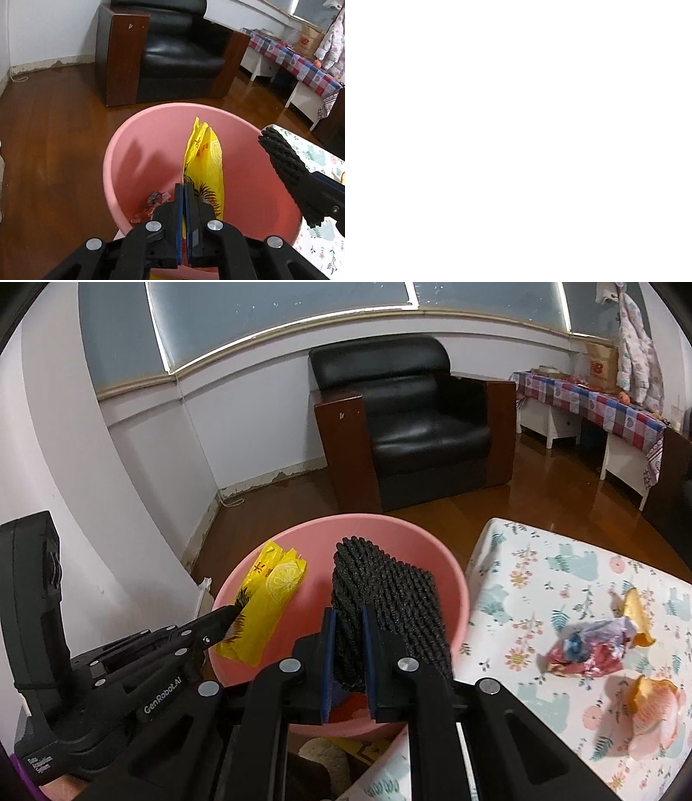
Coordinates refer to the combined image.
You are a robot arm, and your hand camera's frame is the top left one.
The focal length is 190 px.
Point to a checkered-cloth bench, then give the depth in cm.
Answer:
(294,58), 140.1 cm

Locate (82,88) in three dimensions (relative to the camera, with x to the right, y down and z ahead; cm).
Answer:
(-61.7, -34.8, 117.2)

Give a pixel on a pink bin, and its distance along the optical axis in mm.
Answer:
(139, 166), 257 mm

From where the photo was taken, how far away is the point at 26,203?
55.4cm

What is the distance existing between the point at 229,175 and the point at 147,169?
133 millimetres

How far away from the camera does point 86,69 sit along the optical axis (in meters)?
1.383

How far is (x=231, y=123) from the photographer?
0.881 ft

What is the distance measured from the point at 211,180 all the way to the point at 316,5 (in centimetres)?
284.6

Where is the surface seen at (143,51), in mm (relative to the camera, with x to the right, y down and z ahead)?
(-155, -458, 907)

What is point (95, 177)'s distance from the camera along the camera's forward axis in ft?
2.409

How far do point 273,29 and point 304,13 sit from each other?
0.574 metres

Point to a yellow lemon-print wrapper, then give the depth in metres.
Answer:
[204, 157], 0.137 metres

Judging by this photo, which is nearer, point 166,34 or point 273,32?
point 166,34

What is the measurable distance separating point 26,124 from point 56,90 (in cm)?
37.6

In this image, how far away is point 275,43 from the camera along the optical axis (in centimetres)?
153.7

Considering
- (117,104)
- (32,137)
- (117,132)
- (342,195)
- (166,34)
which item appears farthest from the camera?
(166,34)

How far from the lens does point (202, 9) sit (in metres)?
1.316

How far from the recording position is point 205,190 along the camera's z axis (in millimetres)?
121

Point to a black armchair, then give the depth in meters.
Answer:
[173,45], 1.076 meters

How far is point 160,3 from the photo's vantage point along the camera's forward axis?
1.159 m

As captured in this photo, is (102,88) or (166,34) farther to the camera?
(166,34)
